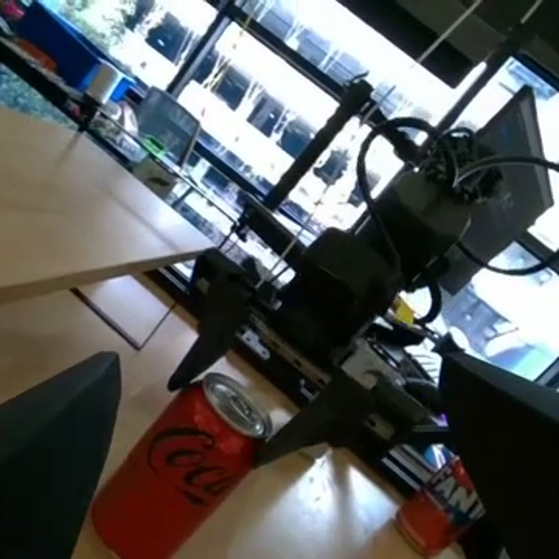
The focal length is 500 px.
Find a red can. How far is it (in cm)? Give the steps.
Pixel: (187, 465)
Opposite edges: (142, 438), (218, 505)
Span in the image = sqrt((218 - 142)^2 + (505 - 438)^2) = 101 px
Real span: about 6.0 cm
Depth = focal length * real span / span in the image = 500 * 6.0 / 101 = 29.7 cm
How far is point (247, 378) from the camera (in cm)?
69.7
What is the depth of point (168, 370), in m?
0.56
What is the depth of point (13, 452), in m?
0.07
